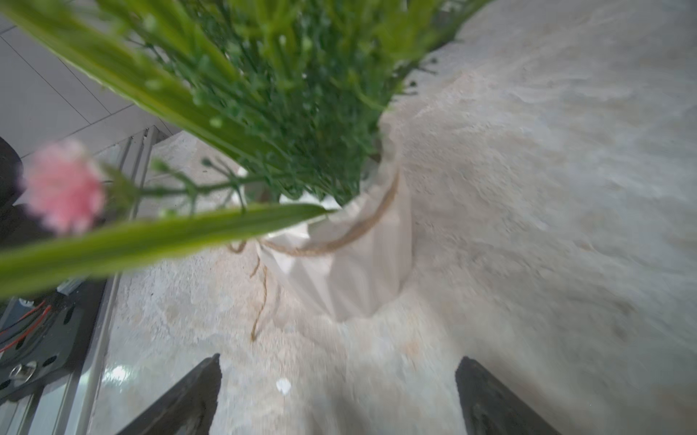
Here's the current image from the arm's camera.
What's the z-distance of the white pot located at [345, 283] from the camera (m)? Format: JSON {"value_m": 0.119}
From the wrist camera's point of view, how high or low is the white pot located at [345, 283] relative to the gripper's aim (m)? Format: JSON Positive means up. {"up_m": 0.012}
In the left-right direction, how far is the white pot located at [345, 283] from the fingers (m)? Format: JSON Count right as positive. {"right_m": 0.002}
